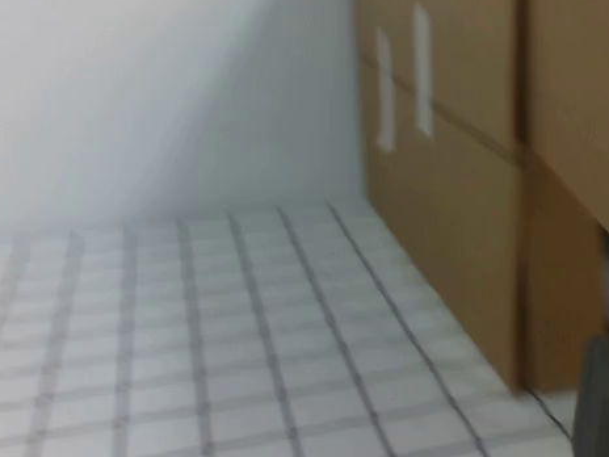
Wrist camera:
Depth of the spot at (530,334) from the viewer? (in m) around 0.440 meters
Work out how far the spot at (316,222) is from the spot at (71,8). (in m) around 0.272 meters
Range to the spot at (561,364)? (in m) around 0.446 meters
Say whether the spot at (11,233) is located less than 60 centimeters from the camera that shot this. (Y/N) N
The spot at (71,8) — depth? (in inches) around 26.1 inches
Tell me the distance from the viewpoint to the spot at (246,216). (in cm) around 74.8 centimeters
